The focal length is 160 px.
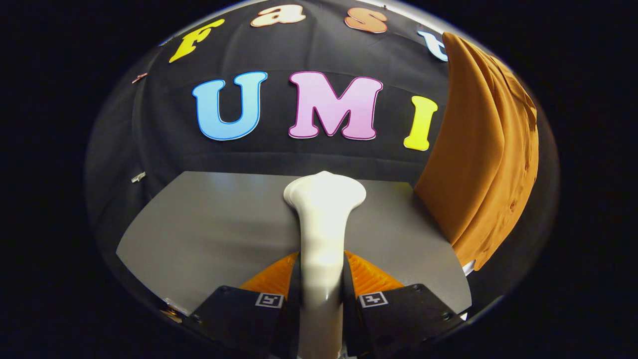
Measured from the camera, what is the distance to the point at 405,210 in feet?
0.772

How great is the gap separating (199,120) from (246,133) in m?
0.241

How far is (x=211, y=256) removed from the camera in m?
0.143

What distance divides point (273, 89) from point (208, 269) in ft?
2.006

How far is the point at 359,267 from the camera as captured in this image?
11.2cm

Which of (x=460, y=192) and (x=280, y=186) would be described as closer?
(x=460, y=192)

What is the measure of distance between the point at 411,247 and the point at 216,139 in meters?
0.729

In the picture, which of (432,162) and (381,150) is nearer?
(432,162)

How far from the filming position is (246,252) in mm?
162

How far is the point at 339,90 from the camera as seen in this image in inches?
19.66

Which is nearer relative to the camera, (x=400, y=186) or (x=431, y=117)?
(x=400, y=186)

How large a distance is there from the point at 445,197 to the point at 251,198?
0.961 ft

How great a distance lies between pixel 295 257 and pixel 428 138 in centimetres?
81.7

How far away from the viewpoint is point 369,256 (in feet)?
0.555

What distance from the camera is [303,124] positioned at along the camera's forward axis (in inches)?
22.19

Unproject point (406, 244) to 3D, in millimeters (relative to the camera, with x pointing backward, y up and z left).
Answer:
(-180, -87, -109)

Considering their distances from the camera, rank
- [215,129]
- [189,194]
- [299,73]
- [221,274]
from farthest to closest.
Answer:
[215,129] → [299,73] → [189,194] → [221,274]

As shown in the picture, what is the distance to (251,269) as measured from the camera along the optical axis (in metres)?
0.144

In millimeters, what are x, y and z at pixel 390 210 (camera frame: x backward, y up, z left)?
(-236, -43, -104)

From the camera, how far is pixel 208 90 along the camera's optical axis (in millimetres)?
404

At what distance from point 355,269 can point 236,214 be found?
18.5 centimetres

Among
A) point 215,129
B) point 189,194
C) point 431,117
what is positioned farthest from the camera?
point 431,117

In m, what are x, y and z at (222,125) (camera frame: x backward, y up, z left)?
(-0.510, 0.273, 0.397)
